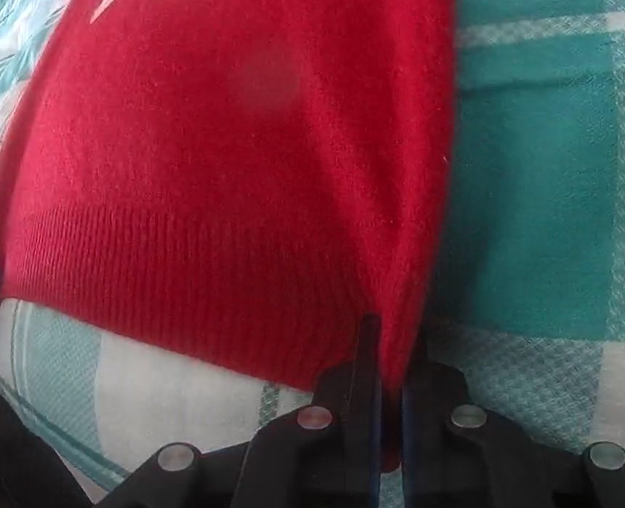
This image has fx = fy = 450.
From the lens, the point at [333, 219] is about 12.6 centimeters away.
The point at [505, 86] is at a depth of 10.5 centimeters.
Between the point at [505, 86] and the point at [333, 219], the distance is 6.0 centimeters.
